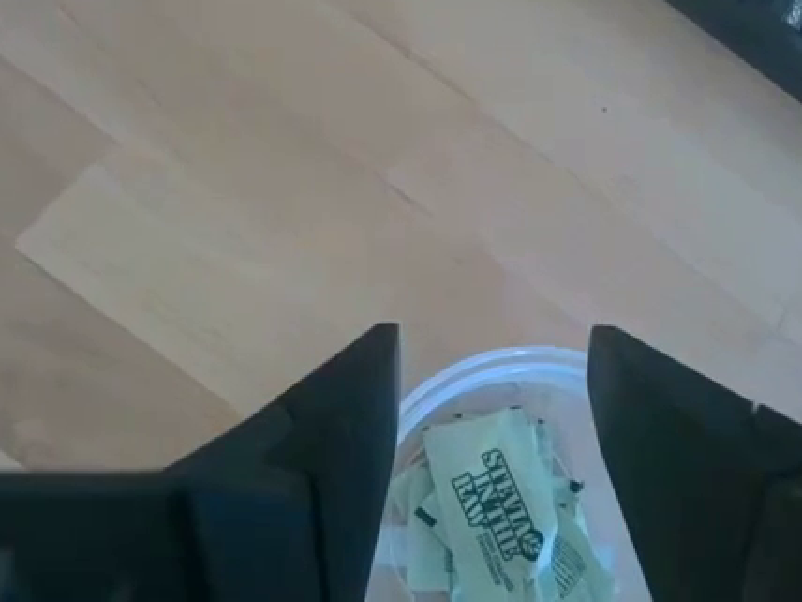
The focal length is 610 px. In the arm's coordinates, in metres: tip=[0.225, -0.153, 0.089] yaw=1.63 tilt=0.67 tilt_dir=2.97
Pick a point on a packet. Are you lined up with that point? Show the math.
Packet: pixel (491, 477)
Going straight down, the gripper lands at: (441, 393)
Error right in the image ≈ 0.022 m
Error up in the image ≈ -0.021 m
Image right, in the arm's axes = (cos(yaw), sin(yaw)) = (cos(1.63), sin(1.63)) = (-0.059, 0.998)
Image up, in the arm's axes = (-sin(yaw), cos(yaw)) = (-0.998, -0.059)
Move = error right × image right + error up × image up = 0.022 × (-0.059, 0.998) + (-0.021) × (-0.998, -0.059) = (0.020, 0.023) m
New position = tip + move = (0.225, -0.153) + (0.020, 0.023) = (0.245, -0.130) m
Length of the move = √(0.020² + 0.023²) = 0.030 m
Lined up (within 0.02 m)? 0.030 ≥ 0.02, so no
